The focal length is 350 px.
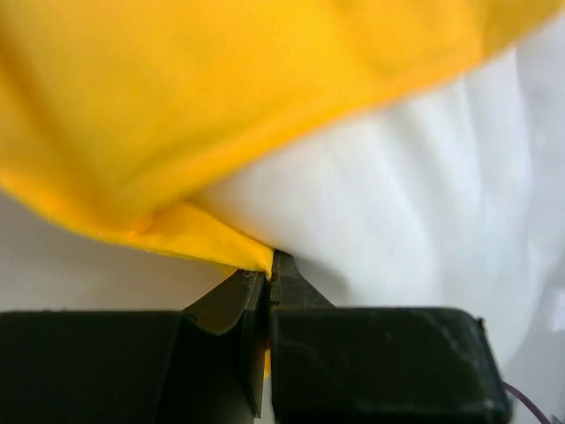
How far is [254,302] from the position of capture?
0.284 ft

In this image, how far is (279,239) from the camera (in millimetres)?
147

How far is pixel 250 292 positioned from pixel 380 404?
0.07m

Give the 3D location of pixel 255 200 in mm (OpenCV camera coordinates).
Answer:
(-12, -7, 146)

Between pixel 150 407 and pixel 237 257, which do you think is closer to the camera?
pixel 150 407

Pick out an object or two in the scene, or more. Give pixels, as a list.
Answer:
- pillow (398,193)
- pillowcase (220,106)

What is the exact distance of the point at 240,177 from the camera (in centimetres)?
14.6

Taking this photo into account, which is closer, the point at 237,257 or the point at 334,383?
the point at 334,383

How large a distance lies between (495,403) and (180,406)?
1.24 inches

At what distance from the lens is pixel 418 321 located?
0.03 m

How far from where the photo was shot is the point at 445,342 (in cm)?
3.3

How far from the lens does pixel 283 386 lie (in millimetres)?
30

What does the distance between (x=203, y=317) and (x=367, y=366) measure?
0.05 meters

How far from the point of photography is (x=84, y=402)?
0.097ft

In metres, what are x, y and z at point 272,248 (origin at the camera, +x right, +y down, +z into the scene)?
(-0.005, 0.013, 0.143)

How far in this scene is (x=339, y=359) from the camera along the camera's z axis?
3.2 centimetres

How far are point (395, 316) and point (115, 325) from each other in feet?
0.09

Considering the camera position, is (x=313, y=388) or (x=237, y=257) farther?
(x=237, y=257)
